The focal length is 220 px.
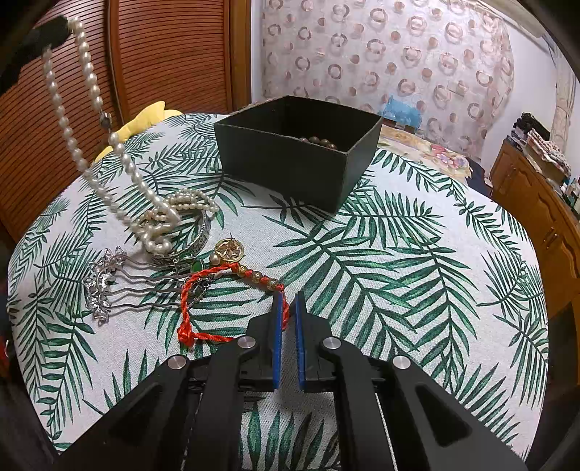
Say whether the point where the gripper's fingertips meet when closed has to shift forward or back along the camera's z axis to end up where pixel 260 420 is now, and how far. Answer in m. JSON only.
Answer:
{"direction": "back", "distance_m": 0.042}

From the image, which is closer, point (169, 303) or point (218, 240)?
point (169, 303)

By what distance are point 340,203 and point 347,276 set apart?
0.203 feet

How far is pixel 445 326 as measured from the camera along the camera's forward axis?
0.116 meters

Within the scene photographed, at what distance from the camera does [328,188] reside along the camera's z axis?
16.4 centimetres

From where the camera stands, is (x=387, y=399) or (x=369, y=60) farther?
(x=369, y=60)

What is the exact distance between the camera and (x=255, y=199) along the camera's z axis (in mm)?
193

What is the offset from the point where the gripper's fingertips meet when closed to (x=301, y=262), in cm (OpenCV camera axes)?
(0.8, -2.4, 2.2)

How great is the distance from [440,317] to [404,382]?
0.306 ft

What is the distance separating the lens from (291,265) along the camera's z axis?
0.490ft

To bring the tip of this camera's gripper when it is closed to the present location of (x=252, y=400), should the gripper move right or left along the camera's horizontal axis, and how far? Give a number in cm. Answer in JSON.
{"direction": "left", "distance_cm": 2.0}

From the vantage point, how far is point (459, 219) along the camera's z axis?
18.4 centimetres

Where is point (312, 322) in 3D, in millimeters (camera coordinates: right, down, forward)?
(10, 35, 94)

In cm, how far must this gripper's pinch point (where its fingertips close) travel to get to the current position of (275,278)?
2.2

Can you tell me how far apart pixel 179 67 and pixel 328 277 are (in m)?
1.212

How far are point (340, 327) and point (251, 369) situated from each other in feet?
0.225

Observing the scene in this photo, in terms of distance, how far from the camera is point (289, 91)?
184.0 centimetres

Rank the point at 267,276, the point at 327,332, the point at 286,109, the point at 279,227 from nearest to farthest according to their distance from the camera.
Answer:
the point at 327,332 → the point at 267,276 → the point at 279,227 → the point at 286,109

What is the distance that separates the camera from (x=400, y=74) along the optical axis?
1.281 metres

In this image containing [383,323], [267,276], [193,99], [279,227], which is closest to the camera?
[383,323]

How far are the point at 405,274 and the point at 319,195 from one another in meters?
0.090

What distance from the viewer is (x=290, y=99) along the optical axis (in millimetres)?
242

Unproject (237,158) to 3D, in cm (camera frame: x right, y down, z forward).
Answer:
(-4.8, -8.0, 19.5)

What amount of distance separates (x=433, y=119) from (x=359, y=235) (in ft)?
6.575

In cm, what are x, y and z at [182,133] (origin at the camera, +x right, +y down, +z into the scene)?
(-17.7, -18.5, 31.0)

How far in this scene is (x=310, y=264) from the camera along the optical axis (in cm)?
15.0

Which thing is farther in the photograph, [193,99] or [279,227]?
[193,99]
